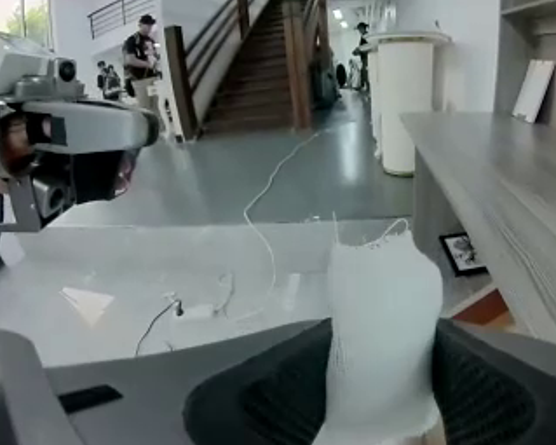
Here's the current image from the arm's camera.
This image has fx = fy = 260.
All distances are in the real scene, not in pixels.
| Distance (the point at <541, 81>, the point at <253, 51>) | 4.2 metres |
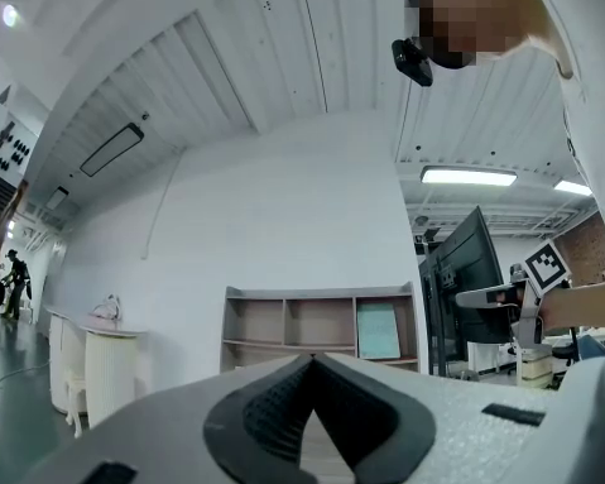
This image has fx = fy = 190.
| Distance (the point at <335, 250>, the point at <447, 175>) | 1.5 metres |
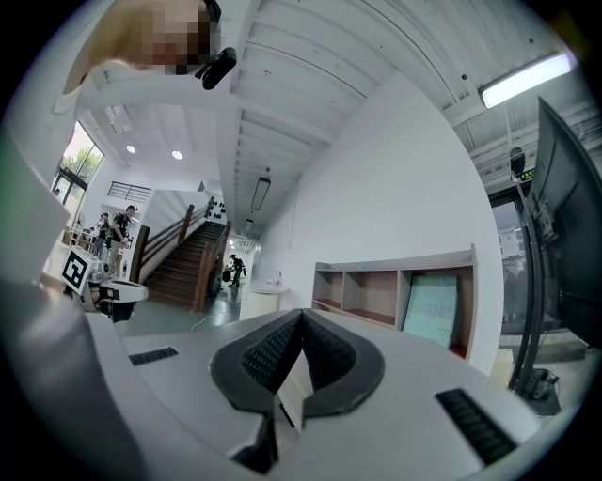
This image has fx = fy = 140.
| Distance (the point at <228, 314>, the point at <245, 239>) | 3.3 metres |
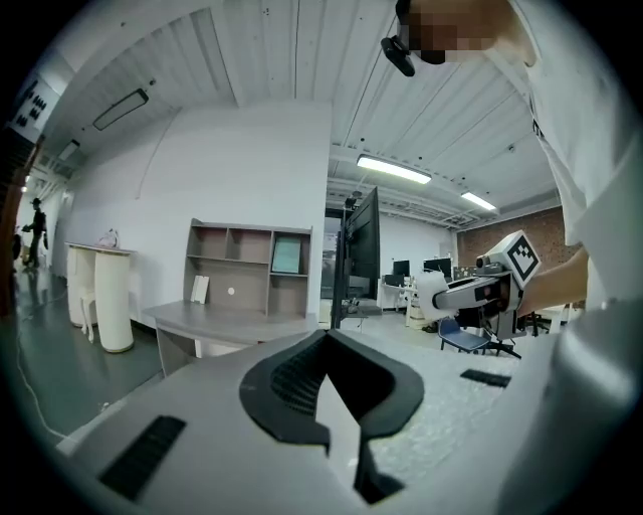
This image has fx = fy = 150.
| Distance (the point at <389, 229>, the point at <247, 122>) | 3.8 metres |
